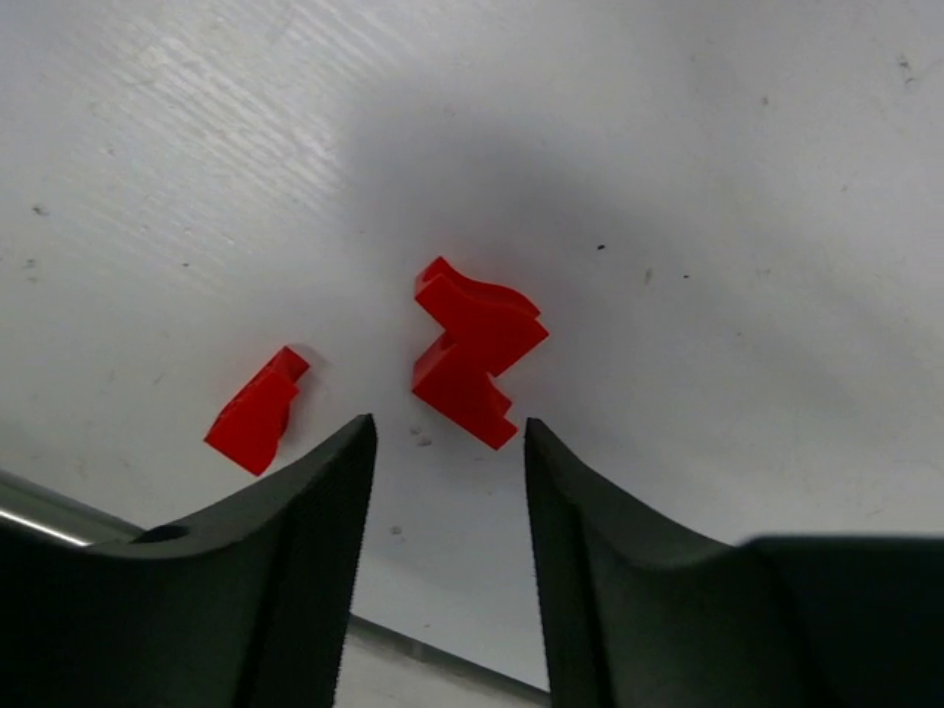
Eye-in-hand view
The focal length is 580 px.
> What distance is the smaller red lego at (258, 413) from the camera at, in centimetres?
15.8 centimetres
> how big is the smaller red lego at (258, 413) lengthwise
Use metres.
0.035 metres
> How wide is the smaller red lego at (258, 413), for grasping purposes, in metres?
0.016 metres
